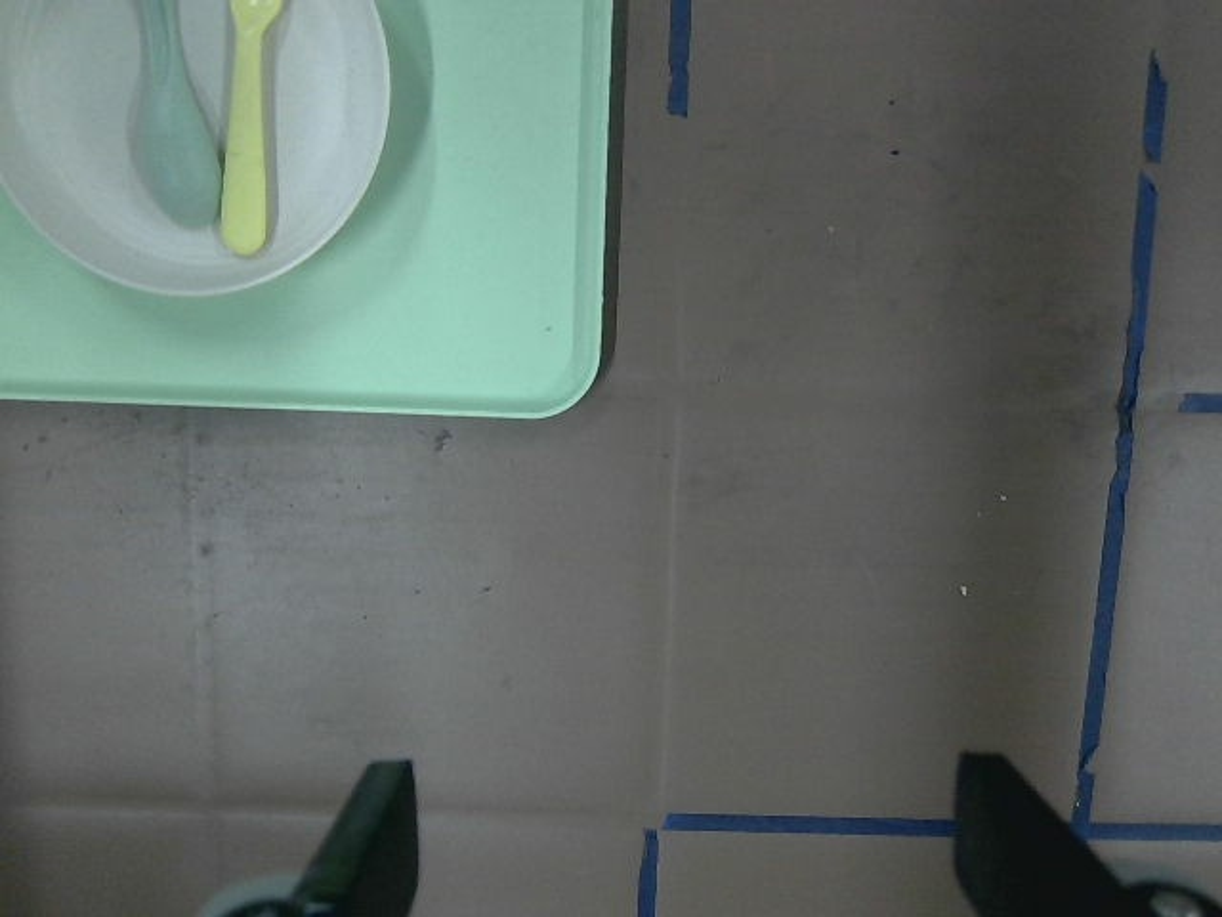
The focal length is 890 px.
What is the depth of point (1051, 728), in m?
0.48
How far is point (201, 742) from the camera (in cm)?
47.5
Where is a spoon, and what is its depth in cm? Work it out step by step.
Location: (176, 151)
Edges: (137, 122), (198, 106)
Apparent size = sqrt((198 - 137)**2 + (122 - 106)**2) = 63 px
True size ~ 3.1 cm
Depth = focal length * true size / apparent size = 890 * 3.1 / 63 = 43.8 cm
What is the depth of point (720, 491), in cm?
45.7
